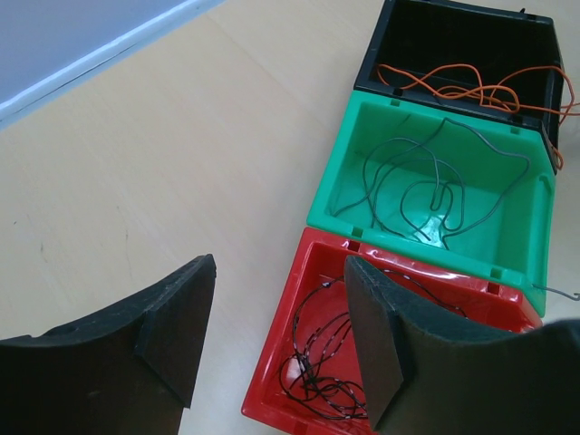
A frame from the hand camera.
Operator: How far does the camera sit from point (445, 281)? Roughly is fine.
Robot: I'd say 22 centimeters.
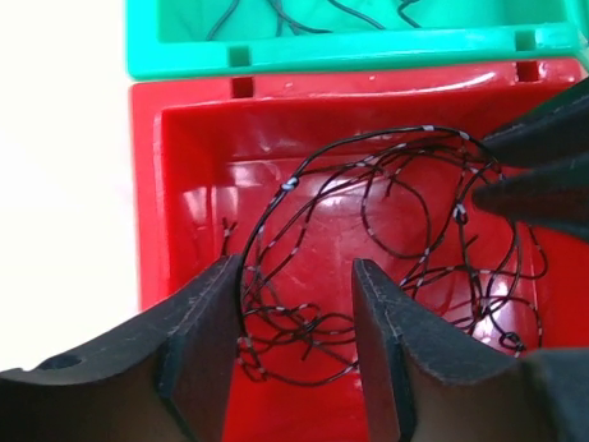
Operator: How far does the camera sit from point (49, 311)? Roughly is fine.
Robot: I'd say 23 centimeters.
